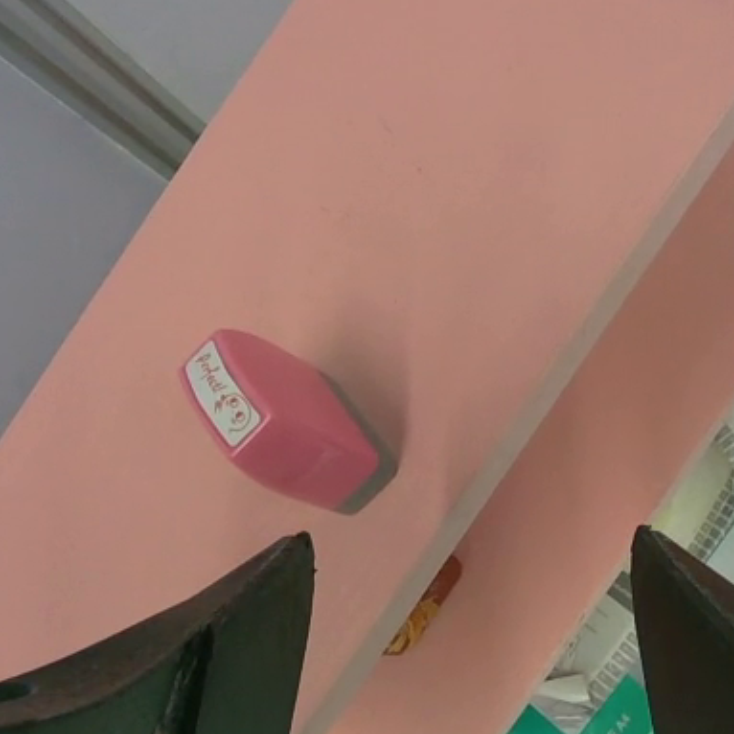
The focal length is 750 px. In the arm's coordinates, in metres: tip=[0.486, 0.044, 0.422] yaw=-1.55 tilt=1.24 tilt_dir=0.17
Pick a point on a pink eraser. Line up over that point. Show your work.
Pink eraser: at (282, 420)
Going straight down, the gripper lands at: (546, 578)
Error right in the picture ≈ -0.047 m
Error up in the picture ≈ 0.032 m
Picture right, in the arm's axes = (cos(yaw), sin(yaw)) = (cos(-1.55), sin(-1.55)) = (0.021, -1.000)
Picture up, in the arm's axes = (-sin(yaw), cos(yaw)) = (1.000, 0.021)
Move = error right × picture right + error up × picture up = -0.047 × (0.021, -1.000) + 0.032 × (1.000, 0.021) = (0.031, 0.048) m
Goal = tip + move = (0.486, 0.044) + (0.031, 0.048) = (0.517, 0.092) m
Length of the move = √(0.031² + 0.048²) = 0.057 m
Lined up before the move (within 0.02 m)? 0.057 ≥ 0.02, so no
